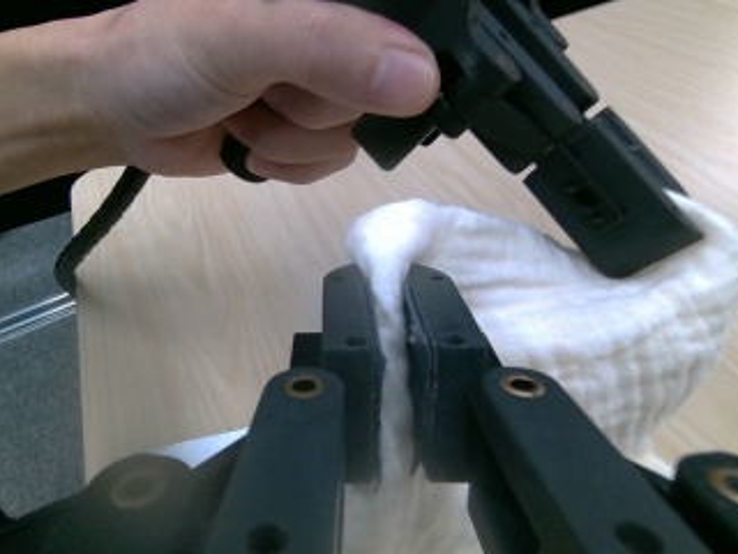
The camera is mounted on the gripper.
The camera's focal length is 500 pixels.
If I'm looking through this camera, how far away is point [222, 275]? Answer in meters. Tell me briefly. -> Point [222, 275] has a depth from the camera of 0.288 meters.
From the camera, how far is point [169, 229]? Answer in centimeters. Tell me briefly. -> Point [169, 229] lies at roughly 32.3 centimeters from the camera.
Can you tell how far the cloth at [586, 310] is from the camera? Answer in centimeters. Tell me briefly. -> From where the picture was taken, the cloth at [586, 310] is about 12.2 centimeters away.
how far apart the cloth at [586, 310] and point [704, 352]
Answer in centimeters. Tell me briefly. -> From the cloth at [586, 310] to point [704, 352] it is 2.7 centimeters.
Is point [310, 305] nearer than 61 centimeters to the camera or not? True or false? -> true
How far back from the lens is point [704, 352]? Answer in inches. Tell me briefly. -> Point [704, 352] is at a depth of 4.6 inches.
